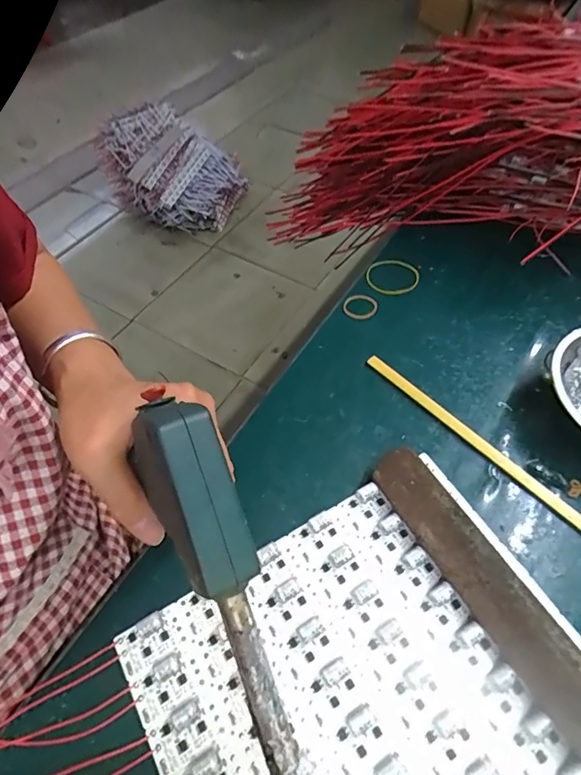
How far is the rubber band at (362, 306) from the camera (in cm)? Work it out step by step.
Endpoints: (342, 307), (378, 307)
True size ≈ 3.3 cm
Size in the image = 378 - 342 = 36 px
Focal length ≈ 470 px
Distance = focal length × true size / size in the image = 470 × 3.3 / 36 = 43.1 cm
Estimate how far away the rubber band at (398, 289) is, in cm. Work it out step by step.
Endpoints: (364, 277), (420, 277)
True size ≈ 5.4 cm
Size in the image = 420 - 364 = 56 px
Distance = focal length × true size / size in the image = 470 × 5.4 / 56 = 45.3 cm
